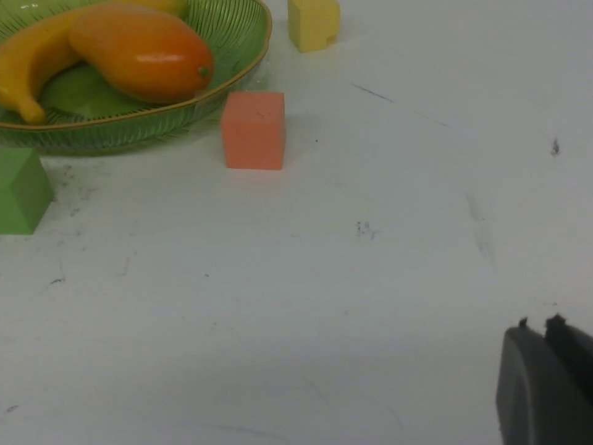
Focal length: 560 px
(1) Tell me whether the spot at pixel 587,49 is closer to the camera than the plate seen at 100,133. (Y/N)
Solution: N.
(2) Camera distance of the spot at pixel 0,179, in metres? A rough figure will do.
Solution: 0.30 metres.
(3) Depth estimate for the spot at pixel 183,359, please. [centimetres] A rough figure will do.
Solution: 26 centimetres.
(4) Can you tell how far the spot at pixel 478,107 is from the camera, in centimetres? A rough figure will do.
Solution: 41 centimetres.
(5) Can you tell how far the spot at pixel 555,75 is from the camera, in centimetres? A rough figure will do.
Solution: 44 centimetres.
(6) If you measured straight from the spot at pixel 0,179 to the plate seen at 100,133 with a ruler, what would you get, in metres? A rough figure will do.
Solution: 0.06 metres.
